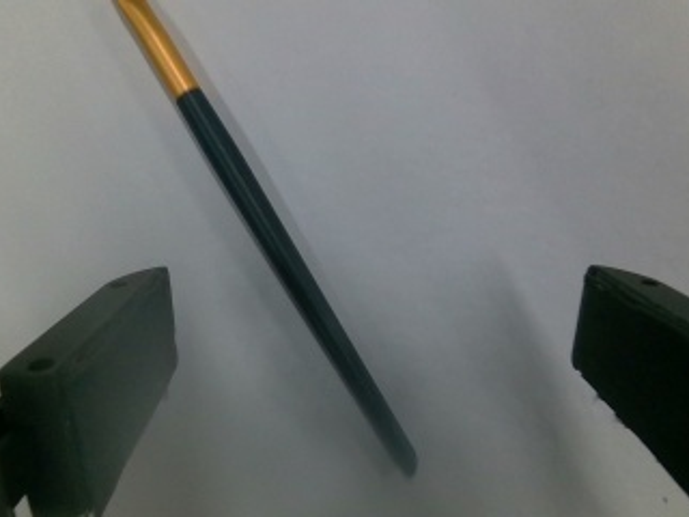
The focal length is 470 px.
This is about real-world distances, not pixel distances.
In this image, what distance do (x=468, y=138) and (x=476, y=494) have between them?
93 millimetres

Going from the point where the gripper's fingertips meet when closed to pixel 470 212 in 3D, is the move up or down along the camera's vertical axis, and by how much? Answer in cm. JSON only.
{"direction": "up", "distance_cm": 1.9}

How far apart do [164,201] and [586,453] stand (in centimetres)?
12.9

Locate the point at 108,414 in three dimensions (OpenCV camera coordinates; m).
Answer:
(-0.035, 0.023, 0.068)

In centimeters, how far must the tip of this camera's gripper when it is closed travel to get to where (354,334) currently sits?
1.7

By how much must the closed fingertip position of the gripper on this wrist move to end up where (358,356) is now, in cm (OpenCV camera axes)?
(-0.3, 1.9, 0.8)

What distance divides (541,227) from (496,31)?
0.180ft

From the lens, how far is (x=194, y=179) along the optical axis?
0.123 metres

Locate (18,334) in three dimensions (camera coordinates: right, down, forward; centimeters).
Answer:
(-8.7, 2.0, 12.1)

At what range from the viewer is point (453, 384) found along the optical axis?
12.2 centimetres

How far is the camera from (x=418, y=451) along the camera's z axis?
0.396 feet

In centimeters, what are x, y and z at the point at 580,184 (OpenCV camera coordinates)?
(6.3, -2.0, 12.6)

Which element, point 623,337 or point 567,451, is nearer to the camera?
point 623,337

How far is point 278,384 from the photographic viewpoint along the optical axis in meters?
0.121

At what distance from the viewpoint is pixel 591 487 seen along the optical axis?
121mm

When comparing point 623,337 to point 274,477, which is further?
point 274,477

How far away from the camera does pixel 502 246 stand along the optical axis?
0.124m

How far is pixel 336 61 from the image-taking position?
0.126 m

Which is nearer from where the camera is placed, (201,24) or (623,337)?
(623,337)

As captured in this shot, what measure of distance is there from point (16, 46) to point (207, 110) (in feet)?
0.190

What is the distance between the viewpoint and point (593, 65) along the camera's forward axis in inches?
5.03

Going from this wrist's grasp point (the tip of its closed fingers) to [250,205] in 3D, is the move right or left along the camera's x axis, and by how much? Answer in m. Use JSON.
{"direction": "left", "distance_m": 0.030}

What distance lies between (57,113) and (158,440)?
92mm

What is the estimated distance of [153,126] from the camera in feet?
0.407

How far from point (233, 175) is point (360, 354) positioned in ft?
0.186
